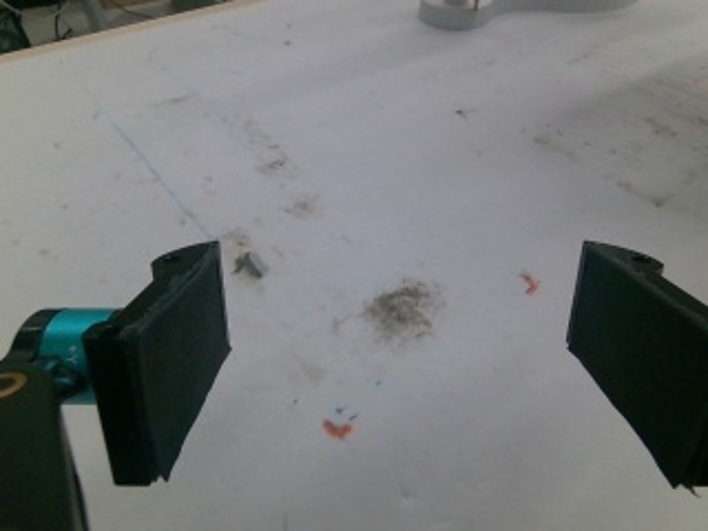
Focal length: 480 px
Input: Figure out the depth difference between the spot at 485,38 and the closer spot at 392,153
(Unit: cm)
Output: 11.1 centimeters
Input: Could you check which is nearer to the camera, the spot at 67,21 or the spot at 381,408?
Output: the spot at 381,408
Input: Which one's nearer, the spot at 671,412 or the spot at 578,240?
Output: the spot at 671,412
